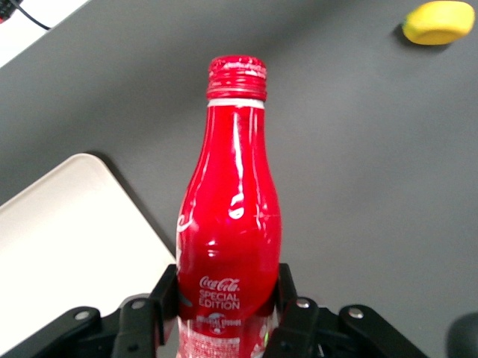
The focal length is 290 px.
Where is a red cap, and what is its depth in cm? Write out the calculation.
Position in the image: (237, 76)
Opposite edges: (209, 76), (265, 78)
Apparent span = √((265 − 209)² + (78 − 76)²) = 56 px
Actual span ≈ 2.4 cm
Distance from the camera = focal length × actual span / apparent span = 290 × 2.4 / 56 = 12.4 cm
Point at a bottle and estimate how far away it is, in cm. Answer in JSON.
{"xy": [229, 227], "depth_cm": 11.5}
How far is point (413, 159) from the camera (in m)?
0.436
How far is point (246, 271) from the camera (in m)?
0.117
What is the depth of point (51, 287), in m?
0.461
